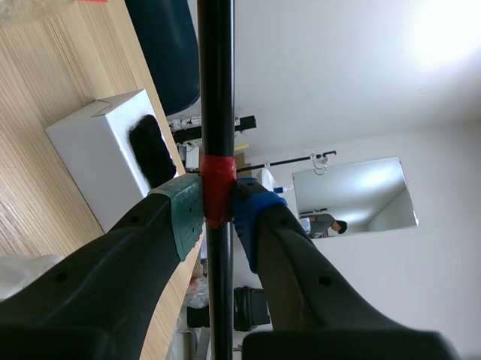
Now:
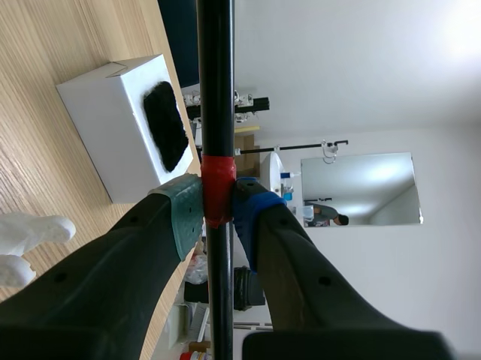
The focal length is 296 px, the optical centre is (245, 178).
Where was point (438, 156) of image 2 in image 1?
[426, 158]
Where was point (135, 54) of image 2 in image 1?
[119, 90]
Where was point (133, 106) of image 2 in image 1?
[119, 142]
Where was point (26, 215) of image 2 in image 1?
[21, 256]
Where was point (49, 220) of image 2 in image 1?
[44, 259]
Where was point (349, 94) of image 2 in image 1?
[333, 105]
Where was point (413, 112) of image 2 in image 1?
[396, 118]
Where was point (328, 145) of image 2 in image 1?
[317, 156]
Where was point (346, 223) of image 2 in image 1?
[345, 229]
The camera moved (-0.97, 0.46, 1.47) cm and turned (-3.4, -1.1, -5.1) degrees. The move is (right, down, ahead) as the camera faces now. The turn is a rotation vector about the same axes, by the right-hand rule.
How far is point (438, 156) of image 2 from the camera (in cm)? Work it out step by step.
In image 1: (426, 158)
Lens distortion: small
Corrected for the turn = (426, 158) rotated by (3.4, 1.1, 5.1) degrees = (437, 157)
Shift in x = 437 - 438 = -1 px, too small to triangulate
Depth: about 256.2 cm
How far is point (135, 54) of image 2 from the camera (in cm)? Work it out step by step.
In image 1: (119, 90)
Lens distortion: small
Corrected for the turn = (119, 90) rotated by (3.4, 1.1, 5.1) degrees = (132, 60)
Shift in y = 60 - 54 = 6 px, too small to triangulate
Depth: about 43.6 cm
